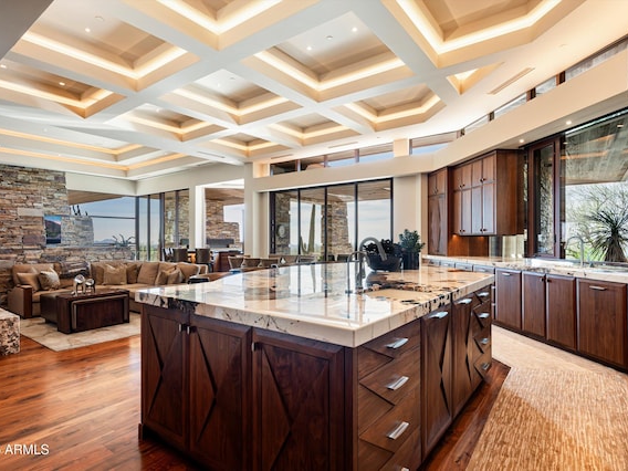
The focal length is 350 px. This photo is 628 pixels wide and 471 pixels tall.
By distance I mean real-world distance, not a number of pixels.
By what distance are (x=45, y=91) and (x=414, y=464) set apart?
21.4ft

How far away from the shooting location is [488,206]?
17.5 ft

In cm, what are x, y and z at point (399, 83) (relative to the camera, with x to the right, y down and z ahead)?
(108, -190, 431)

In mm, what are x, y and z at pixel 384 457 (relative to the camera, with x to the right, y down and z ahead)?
(294, 924, 1435)

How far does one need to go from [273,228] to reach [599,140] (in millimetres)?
7333

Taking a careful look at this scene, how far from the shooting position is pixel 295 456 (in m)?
1.43

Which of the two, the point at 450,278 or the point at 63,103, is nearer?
the point at 450,278

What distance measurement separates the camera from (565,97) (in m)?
3.65

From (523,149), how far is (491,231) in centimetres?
128

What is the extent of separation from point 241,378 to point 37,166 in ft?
31.2

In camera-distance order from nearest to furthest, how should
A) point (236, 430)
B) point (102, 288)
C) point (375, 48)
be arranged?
point (236, 430)
point (375, 48)
point (102, 288)

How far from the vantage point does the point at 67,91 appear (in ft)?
17.7

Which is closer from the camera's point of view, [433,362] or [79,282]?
[433,362]

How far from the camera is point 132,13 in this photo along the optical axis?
3.03 metres

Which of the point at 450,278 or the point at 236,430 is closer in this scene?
the point at 236,430

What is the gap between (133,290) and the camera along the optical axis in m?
6.41

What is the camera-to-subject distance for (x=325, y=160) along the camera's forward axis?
8636 millimetres

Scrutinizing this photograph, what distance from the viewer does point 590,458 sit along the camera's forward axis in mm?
1908

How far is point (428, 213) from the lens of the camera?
23.0 ft

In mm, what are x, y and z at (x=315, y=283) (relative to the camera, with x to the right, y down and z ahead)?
(15, 353, 2538)

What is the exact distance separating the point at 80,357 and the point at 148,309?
8.26 ft

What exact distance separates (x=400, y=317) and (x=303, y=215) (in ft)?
25.8

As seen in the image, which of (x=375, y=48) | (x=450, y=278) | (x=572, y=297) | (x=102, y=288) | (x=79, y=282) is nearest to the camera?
(x=450, y=278)
